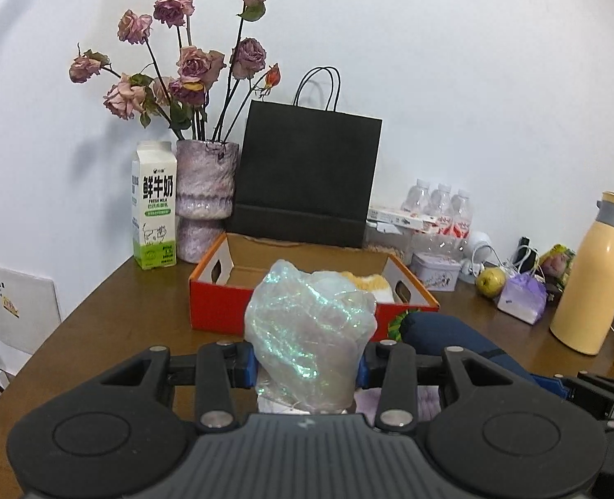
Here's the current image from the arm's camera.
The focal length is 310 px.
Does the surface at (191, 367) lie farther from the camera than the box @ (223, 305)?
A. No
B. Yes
A. No
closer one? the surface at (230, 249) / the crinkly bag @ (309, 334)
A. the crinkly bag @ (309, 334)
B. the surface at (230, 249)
A. the crinkly bag @ (309, 334)
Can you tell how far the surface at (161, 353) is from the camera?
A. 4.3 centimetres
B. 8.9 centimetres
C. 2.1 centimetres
B. 8.9 centimetres
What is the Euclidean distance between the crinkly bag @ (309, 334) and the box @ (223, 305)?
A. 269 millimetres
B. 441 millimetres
A. 269 millimetres
